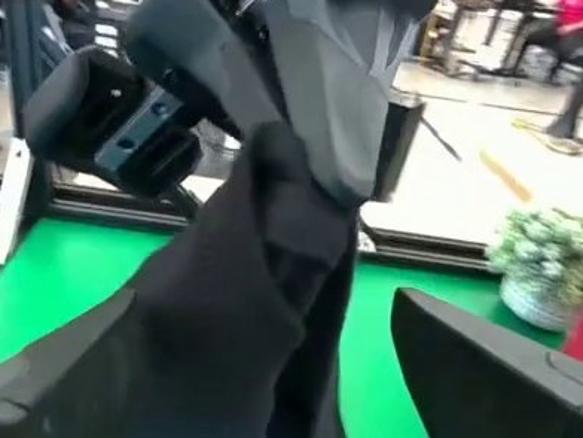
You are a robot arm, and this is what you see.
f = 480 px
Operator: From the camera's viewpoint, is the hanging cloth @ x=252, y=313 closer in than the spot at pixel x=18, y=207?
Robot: yep
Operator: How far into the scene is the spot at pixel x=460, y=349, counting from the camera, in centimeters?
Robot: about 8.5 cm
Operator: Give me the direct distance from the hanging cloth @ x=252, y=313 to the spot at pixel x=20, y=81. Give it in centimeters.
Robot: about 54.1 cm
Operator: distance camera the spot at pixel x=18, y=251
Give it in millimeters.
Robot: about 531 mm
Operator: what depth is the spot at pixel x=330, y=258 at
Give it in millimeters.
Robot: about 103 mm
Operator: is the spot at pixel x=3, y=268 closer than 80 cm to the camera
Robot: yep
